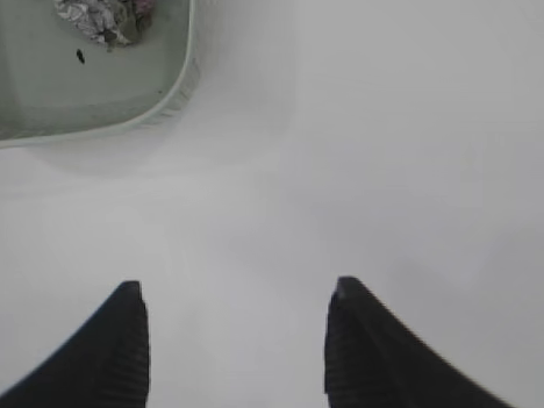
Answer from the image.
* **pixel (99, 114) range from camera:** 31.1 centimetres
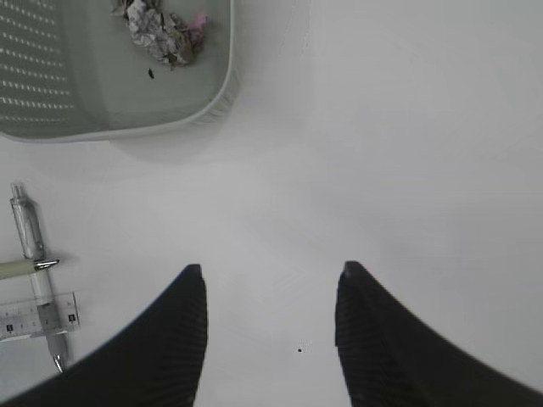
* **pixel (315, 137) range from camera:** 30.9 centimetres
